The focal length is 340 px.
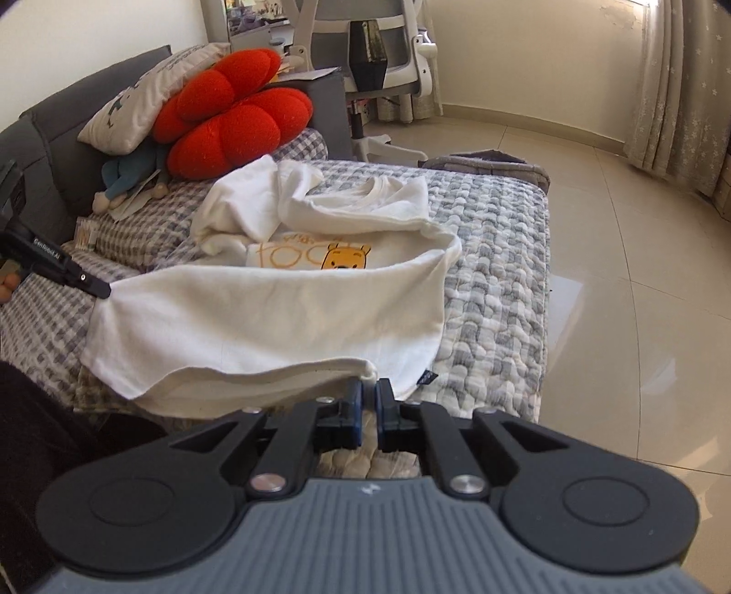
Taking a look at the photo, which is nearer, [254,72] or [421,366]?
[421,366]

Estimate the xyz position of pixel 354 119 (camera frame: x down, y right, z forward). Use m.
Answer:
(-0.783, -0.057, 1.298)

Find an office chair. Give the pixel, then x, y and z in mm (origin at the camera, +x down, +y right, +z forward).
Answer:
[384,60], at (-808, 55, 920)

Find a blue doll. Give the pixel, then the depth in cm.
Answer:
(128,174), 66.4 cm

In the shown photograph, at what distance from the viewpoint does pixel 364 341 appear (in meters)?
0.258

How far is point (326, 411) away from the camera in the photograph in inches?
3.81

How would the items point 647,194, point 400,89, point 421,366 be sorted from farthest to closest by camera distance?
point 647,194 → point 400,89 → point 421,366

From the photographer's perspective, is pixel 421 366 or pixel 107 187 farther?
pixel 107 187

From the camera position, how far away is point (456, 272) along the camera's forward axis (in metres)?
0.361

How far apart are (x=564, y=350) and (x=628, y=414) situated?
23.8 centimetres

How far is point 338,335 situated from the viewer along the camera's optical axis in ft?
0.842

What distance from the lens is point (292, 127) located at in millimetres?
658

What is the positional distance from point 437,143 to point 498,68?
28.96 inches

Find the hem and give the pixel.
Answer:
[259, 372]

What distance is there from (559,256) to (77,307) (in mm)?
1265

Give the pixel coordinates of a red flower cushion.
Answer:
(233, 110)

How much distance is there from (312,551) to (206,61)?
36.83 inches

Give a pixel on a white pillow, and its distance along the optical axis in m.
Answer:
(151, 96), 0.549 m

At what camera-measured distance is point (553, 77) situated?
148.6 cm

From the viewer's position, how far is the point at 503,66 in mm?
1600

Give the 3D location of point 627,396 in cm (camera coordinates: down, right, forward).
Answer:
(22.3, 61.8, 60.9)

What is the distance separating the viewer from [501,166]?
580 mm
